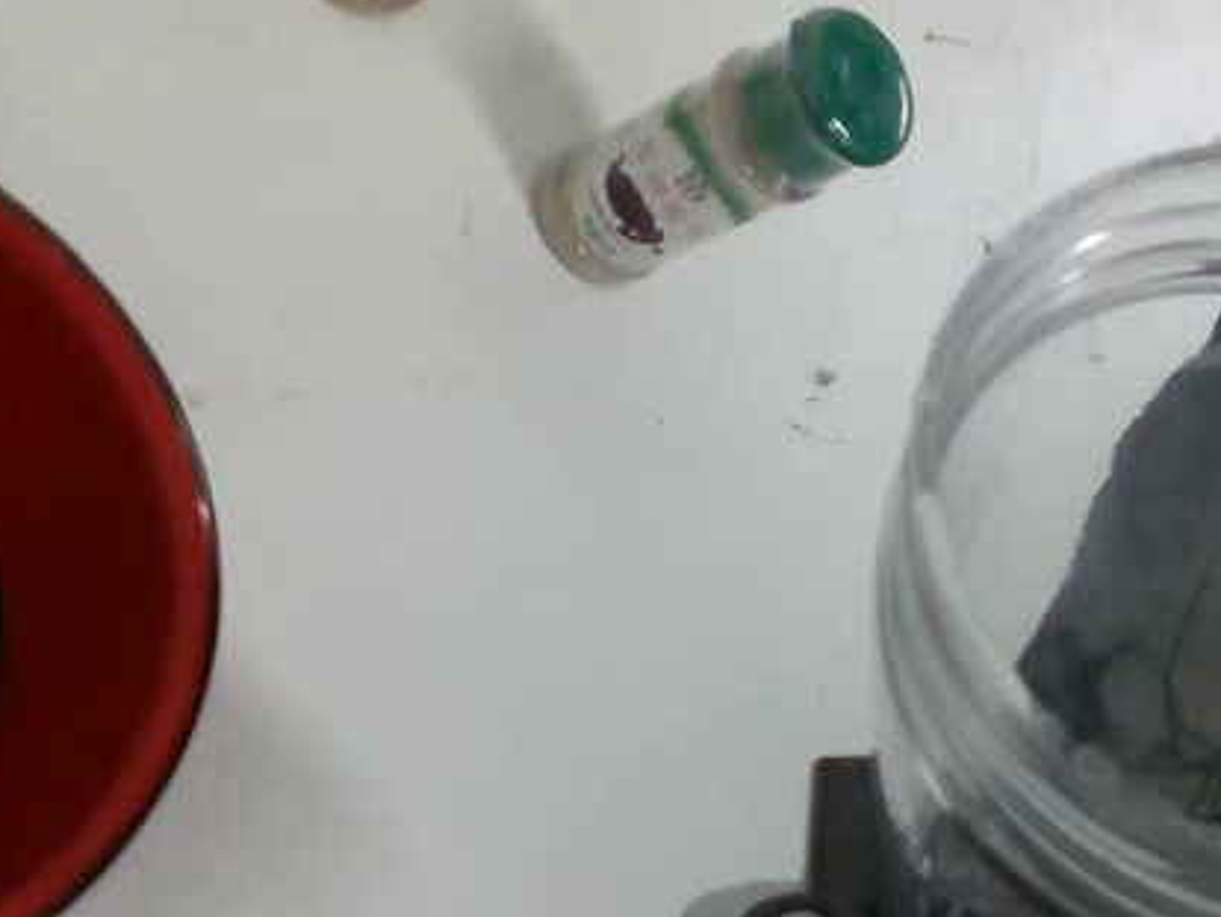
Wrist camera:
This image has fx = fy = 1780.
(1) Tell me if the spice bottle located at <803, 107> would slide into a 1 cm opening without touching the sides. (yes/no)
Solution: no
